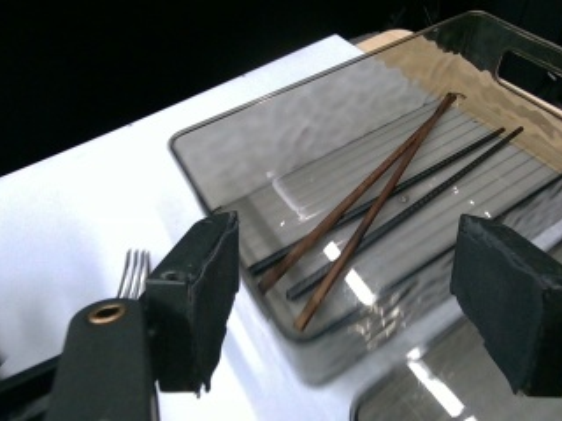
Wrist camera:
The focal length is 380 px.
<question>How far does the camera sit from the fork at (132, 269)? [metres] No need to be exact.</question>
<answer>Looks like 0.27 metres.</answer>
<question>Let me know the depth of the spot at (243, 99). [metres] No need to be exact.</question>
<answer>Close to 0.38 metres.</answer>
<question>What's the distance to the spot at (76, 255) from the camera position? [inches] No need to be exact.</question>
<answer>Around 11 inches.</answer>
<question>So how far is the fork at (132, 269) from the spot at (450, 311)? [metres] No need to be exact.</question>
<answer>The distance is about 0.21 metres.</answer>
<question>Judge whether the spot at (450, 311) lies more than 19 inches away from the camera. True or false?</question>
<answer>False</answer>
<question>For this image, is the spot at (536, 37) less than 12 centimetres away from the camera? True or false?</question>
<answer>False</answer>
